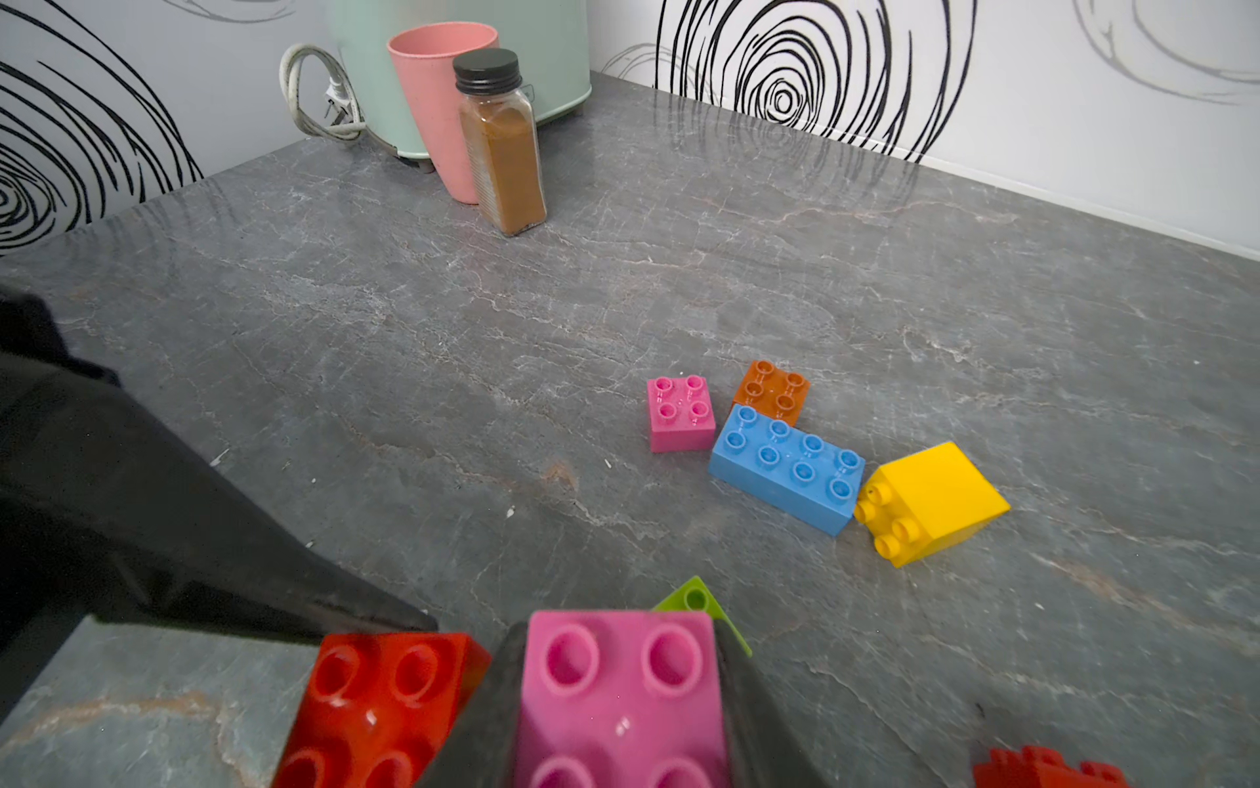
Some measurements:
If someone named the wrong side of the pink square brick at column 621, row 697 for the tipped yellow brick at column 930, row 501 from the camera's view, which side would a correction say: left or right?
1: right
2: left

1

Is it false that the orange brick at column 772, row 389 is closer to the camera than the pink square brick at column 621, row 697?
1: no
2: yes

2

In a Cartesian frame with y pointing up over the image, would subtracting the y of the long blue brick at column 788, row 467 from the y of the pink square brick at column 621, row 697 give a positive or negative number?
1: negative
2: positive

1

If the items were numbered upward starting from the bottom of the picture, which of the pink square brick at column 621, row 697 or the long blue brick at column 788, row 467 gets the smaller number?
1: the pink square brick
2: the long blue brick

1

